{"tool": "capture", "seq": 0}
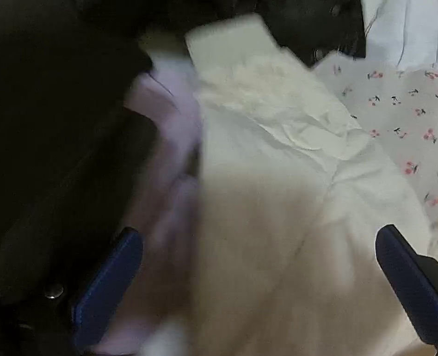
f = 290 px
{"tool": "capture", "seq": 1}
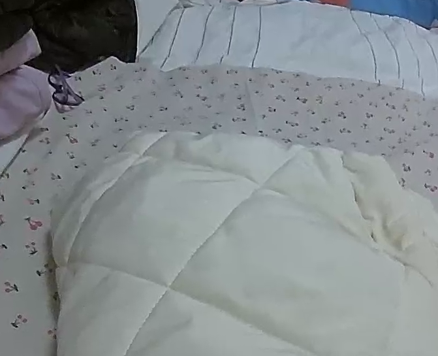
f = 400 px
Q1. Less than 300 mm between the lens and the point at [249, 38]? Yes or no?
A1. no

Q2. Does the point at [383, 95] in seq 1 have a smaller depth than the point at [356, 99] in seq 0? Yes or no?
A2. no

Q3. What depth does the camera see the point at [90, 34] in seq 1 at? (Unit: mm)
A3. 638

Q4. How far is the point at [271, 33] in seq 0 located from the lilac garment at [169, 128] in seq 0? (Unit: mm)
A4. 192

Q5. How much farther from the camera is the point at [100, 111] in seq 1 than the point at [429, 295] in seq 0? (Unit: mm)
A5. 481

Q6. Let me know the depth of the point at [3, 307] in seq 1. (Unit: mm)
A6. 264

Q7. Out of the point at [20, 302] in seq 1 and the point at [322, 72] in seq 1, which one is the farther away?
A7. point at [322, 72] in seq 1

